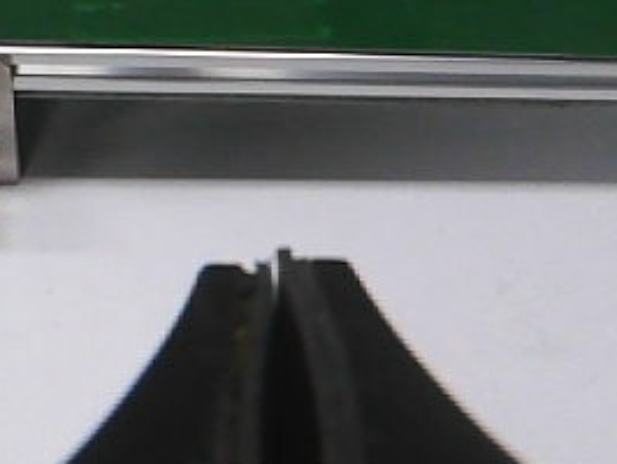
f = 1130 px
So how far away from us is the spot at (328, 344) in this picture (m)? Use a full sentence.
The spot at (328, 344) lies at roughly 0.100 metres from the camera.
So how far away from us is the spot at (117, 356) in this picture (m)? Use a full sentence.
The spot at (117, 356) lies at roughly 0.362 metres from the camera.
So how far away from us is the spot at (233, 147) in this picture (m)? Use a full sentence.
The spot at (233, 147) lies at roughly 0.408 metres from the camera.
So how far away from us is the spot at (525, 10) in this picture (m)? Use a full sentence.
The spot at (525, 10) lies at roughly 0.364 metres from the camera.
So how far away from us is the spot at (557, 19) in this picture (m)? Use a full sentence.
The spot at (557, 19) lies at roughly 0.364 metres from the camera.
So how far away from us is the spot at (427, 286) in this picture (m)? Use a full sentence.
The spot at (427, 286) lies at roughly 0.390 metres from the camera.
